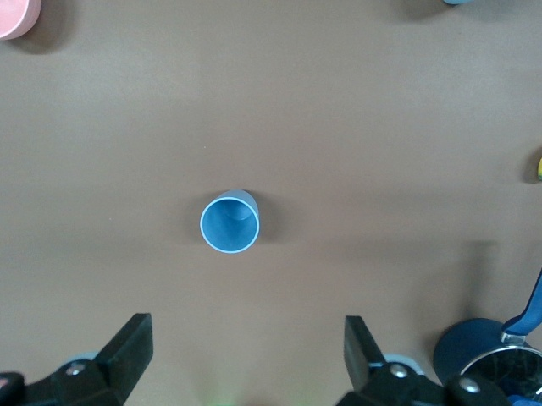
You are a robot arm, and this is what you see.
What is the lateral distance, with direction, from the gripper tips to the cup near x=230, y=219? -> 2.1in left
How far to go forward till I'm level with the cup near x=230, y=219? -> 14.6in
